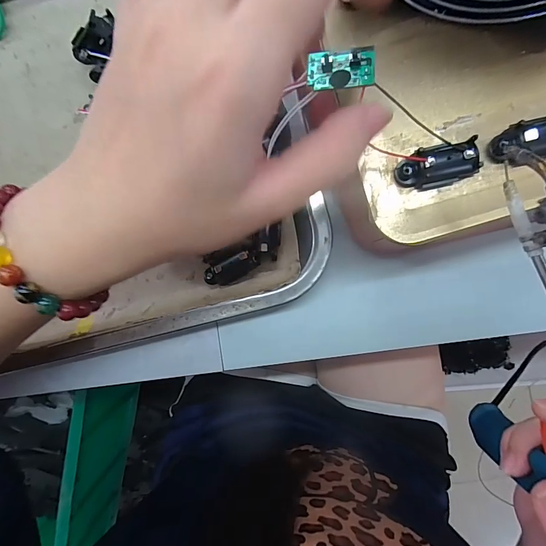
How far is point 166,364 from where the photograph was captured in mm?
242

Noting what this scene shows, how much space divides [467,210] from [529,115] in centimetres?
5.2

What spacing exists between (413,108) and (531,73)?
0.191 ft

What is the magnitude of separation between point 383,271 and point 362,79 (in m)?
0.119

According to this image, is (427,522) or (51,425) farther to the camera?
(51,425)

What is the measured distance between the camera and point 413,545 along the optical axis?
233mm

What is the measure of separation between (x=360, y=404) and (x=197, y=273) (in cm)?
26.8

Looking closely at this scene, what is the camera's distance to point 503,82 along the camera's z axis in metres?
0.171

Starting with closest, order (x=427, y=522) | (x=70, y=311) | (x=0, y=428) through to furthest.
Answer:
1. (x=70, y=311)
2. (x=427, y=522)
3. (x=0, y=428)

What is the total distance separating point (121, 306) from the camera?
241 millimetres

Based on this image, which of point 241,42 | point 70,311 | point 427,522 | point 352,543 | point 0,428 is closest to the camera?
point 241,42

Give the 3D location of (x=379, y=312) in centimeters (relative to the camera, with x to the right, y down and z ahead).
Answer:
(7.1, 2.6, 23.6)

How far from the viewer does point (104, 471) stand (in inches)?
24.83

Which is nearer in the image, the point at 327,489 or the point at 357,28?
the point at 357,28

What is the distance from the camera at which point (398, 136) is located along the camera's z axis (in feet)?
0.568

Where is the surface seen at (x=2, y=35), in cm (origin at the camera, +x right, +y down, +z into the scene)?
(-18.3, -16.0, 24.4)

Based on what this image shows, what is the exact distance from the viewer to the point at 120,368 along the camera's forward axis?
0.246 m

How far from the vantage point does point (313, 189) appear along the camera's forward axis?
0.425 feet

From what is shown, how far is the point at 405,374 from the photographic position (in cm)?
40.7

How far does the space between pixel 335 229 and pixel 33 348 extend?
0.210m

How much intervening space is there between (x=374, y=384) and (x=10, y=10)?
1.494ft

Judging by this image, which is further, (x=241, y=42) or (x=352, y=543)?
(x=352, y=543)

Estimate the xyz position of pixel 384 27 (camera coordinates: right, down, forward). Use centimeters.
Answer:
(5.4, -11.8, 17.4)
